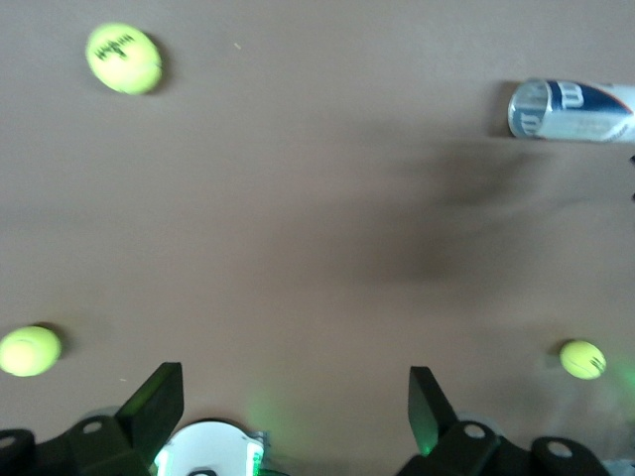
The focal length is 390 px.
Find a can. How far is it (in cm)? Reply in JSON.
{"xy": [572, 110], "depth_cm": 46.9}
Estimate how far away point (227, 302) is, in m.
0.589
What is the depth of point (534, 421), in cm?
81.8
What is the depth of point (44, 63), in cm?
43.4
